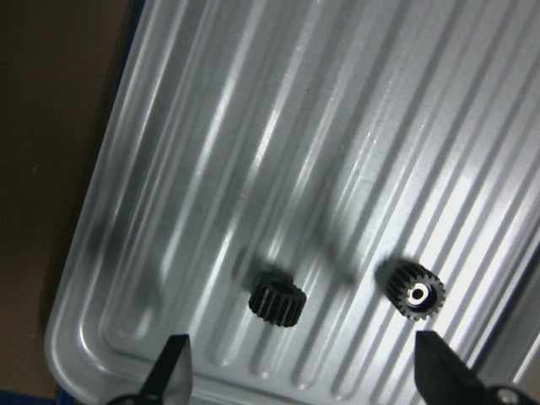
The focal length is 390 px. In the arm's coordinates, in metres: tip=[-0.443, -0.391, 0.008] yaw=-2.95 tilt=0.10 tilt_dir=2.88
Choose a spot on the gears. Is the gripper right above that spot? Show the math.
Gears: at (278, 304)
Spot straight below the gripper: (296, 330)
Error right in the image ≈ -0.009 m
Error up in the image ≈ 0.021 m
Image right, in the arm's axes = (cos(yaw), sin(yaw)) = (cos(-2.95), sin(-2.95)) = (-0.982, -0.190)
Image up, in the arm's axes = (-sin(yaw), cos(yaw)) = (0.190, -0.982)
Move = error right × image right + error up × image up = -0.009 × (-0.982, -0.190) + 0.021 × (0.190, -0.982) = (0.013, -0.019) m
Target = tip + move = (-0.443, -0.391) + (0.013, -0.019) = (-0.430, -0.410) m
Length of the move = √(0.013² + (-0.019)²) = 0.023 m
Lined up (within 0.02 m)? 0.023 ≥ 0.02, so no
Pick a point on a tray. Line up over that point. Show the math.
Tray: at (253, 127)
Spot straight below the gripper: (296, 330)
Error right in the image ≈ -0.016 m
Error up in the image ≈ 0.088 m
Image right, in the arm's axes = (cos(yaw), sin(yaw)) = (cos(-2.95), sin(-2.95)) = (-0.982, -0.190)
Image up, in the arm's axes = (-sin(yaw), cos(yaw)) = (0.190, -0.982)
Move = error right × image right + error up × image up = -0.016 × (-0.982, -0.190) + 0.088 × (0.190, -0.982) = (0.032, -0.083) m
Target = tip + move = (-0.443, -0.391) + (0.032, -0.083) = (-0.411, -0.474) m
Length of the move = √(0.032² + (-0.083)²) = 0.089 m
Lined up before moving (within 0.02 m)? 0.089 ≥ 0.02, so no
